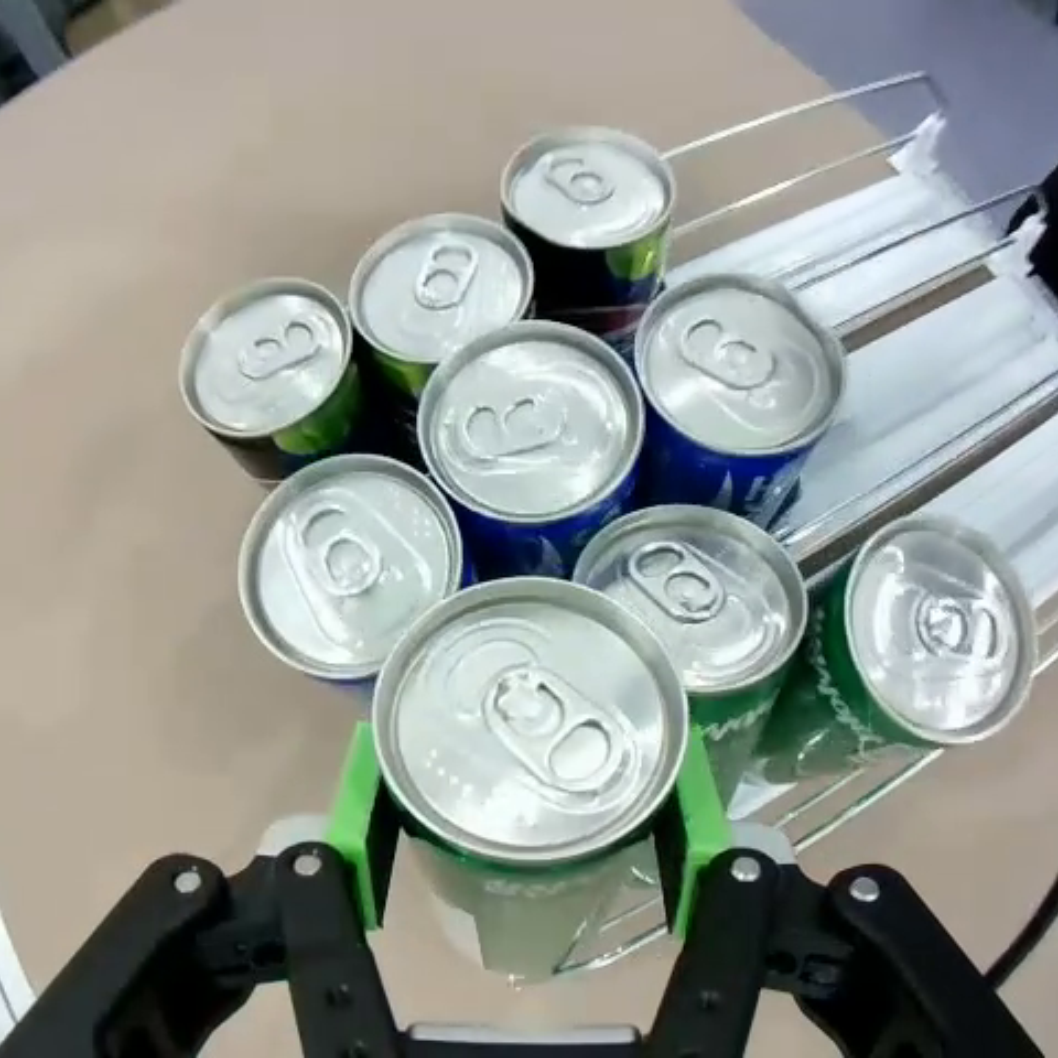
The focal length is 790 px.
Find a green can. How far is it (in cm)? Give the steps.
Position in the image: (527, 752)
Edge pixels: (376, 686), (641, 836)
Size in pixels = sqrt((641 - 376)^2 + (836 - 686)^2) = 305 px
Real size ≈ 4.6 cm
Distance = focal length * real size / size in pixels = 790 * 4.6 / 305 = 11.9 cm
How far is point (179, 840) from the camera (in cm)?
29.5
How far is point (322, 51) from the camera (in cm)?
43.1
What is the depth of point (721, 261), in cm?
34.7
